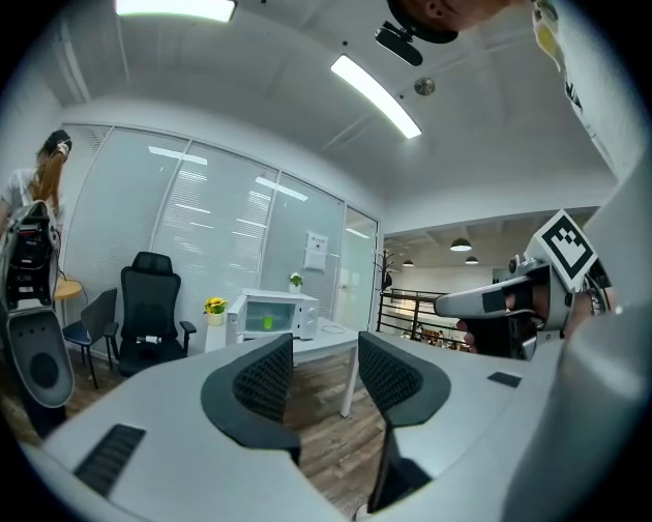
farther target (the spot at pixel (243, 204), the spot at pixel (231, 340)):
spot at pixel (243, 204)
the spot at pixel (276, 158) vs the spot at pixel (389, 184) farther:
spot at pixel (389, 184)
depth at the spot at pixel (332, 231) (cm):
232
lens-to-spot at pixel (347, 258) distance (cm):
255
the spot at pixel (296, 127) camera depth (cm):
194
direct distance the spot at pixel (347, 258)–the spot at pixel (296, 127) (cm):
224
